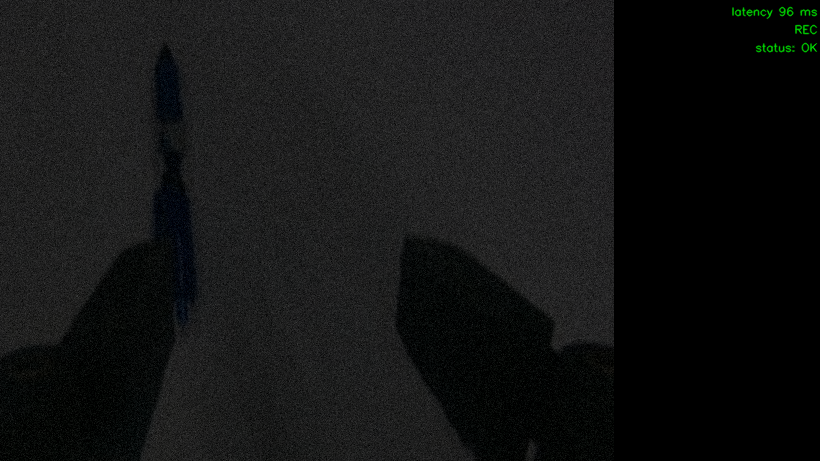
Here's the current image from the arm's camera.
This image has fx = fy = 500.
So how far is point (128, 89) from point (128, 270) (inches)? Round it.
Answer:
Approximately 7 inches.
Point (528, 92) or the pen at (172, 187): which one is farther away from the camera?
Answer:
Point (528, 92).
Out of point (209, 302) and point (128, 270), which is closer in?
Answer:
Point (128, 270).
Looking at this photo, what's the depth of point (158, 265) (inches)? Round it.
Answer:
Approximately 3 inches.
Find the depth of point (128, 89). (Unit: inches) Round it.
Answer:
Approximately 9 inches.
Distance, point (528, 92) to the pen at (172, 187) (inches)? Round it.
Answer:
Approximately 7 inches.
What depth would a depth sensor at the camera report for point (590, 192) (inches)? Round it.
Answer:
Approximately 8 inches.
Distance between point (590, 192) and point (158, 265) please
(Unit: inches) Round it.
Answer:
Approximately 7 inches.
